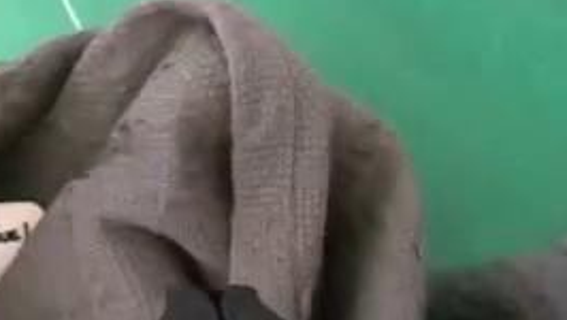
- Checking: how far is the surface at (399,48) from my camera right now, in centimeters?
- 28.0 cm
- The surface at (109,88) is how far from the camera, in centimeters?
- 14.1 cm
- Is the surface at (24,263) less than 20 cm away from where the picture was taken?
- Yep
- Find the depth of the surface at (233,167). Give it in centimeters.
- 12.3 cm
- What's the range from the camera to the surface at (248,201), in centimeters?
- 12.0 cm
